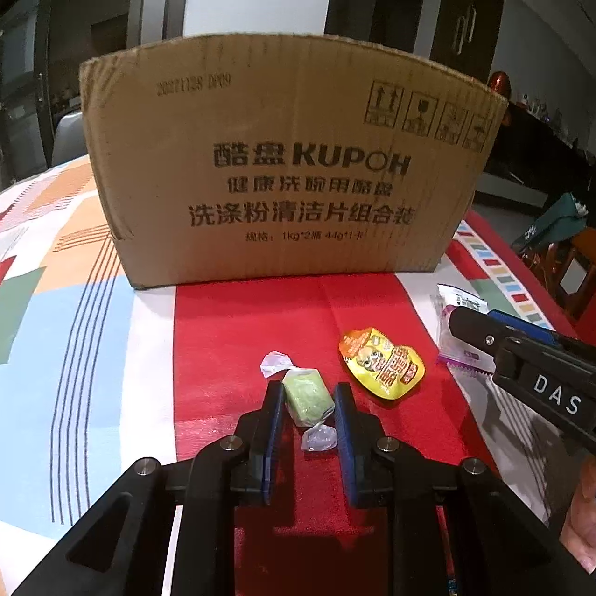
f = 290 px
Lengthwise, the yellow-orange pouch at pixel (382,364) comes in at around 4.6 cm.
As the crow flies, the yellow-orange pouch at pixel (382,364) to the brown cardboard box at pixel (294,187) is 10.1 cm.
